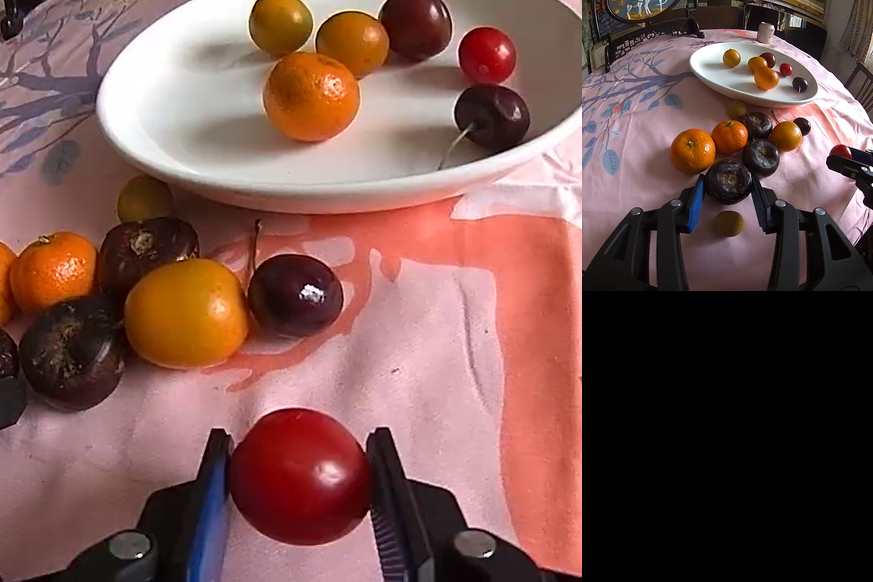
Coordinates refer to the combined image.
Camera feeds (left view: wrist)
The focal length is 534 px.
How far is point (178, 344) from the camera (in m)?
0.16
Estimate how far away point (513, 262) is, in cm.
17.9
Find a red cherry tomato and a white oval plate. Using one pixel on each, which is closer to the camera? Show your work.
Red cherry tomato: at (301, 477), depth ~ 10.3 cm
White oval plate: at (174, 127), depth ~ 24.9 cm
Comparison: 10.3 < 24.9
Closer to the camera: red cherry tomato
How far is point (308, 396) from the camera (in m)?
0.16
